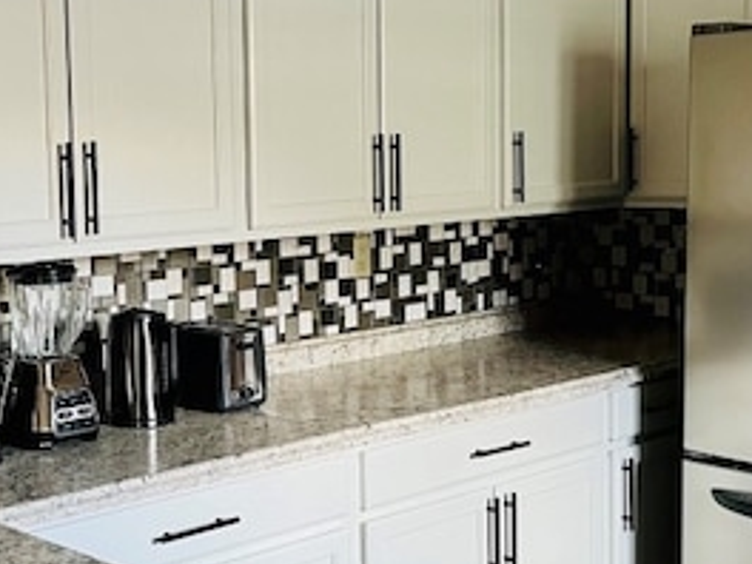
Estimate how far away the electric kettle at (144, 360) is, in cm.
280.0
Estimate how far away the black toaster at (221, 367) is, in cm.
295.1
